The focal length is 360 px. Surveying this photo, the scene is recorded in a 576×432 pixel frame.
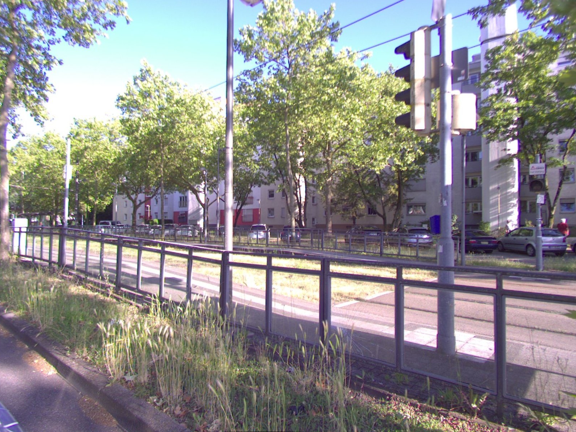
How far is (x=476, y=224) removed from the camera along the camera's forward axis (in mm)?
39471

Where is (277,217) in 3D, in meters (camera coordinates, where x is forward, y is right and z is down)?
(53.75, -1.63, 0.28)

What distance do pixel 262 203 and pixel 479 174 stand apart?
29121 millimetres

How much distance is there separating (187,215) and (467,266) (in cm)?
5284

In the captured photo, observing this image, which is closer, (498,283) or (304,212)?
(498,283)

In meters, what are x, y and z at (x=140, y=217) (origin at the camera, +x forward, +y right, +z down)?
(71.10, -29.91, 0.37)

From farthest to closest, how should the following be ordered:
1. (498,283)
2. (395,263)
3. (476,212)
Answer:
1. (476,212)
2. (395,263)
3. (498,283)

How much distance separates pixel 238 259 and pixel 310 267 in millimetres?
4044

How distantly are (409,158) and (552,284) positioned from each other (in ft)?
65.8

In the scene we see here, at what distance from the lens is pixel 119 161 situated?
33901mm

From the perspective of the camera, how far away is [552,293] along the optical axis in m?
7.77

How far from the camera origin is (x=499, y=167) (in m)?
33.2

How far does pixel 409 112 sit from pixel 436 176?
40906 mm

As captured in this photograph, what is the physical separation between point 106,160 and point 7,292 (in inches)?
1256

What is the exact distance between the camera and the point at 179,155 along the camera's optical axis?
36332 millimetres

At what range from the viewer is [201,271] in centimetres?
998

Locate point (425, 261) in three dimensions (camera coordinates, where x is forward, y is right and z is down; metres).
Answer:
(13.55, 5.03, 1.62)

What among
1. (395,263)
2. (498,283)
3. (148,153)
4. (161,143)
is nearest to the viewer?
(498,283)

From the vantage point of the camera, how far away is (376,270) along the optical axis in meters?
11.2

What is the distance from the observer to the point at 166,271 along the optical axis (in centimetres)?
825

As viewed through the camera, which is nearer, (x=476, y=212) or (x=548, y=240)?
(x=548, y=240)

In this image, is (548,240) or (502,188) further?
(502,188)

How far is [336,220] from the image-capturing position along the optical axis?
48315mm
